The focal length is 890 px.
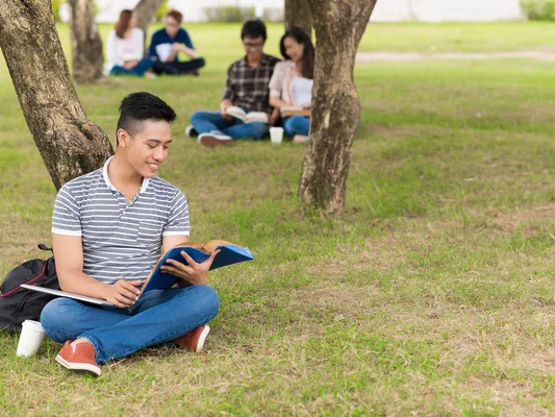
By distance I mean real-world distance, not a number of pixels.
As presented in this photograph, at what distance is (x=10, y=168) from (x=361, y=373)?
17.8 ft

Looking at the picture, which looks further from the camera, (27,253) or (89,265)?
(27,253)

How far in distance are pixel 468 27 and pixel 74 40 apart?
20.8 meters

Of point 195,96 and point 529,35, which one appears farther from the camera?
point 529,35

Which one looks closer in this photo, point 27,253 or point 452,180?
point 27,253

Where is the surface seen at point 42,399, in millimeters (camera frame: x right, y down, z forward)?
(-903, 733, 3422)

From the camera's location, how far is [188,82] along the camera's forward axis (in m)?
14.4

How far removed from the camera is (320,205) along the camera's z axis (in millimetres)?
6215

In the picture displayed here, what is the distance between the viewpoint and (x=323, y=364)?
368 centimetres

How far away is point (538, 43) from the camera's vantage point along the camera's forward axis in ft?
77.1

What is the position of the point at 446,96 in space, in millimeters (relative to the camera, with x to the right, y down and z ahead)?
(2316, -1537, 12254)

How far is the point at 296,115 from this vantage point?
908 centimetres

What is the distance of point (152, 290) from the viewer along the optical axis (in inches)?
156

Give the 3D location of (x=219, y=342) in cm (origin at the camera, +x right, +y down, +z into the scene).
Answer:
(-26, 60, 402)

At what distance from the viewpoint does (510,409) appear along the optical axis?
3.23 meters

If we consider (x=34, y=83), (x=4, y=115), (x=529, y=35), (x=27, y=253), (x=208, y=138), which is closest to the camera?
(x=34, y=83)

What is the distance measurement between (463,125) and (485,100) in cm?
205

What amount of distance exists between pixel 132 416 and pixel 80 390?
33 cm

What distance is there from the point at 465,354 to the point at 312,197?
8.66 feet

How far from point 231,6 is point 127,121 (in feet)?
112

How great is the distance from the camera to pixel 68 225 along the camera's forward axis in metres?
3.85

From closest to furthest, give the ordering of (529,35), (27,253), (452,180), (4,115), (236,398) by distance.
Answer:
(236,398), (27,253), (452,180), (4,115), (529,35)

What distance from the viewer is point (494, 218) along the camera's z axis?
20.2 ft
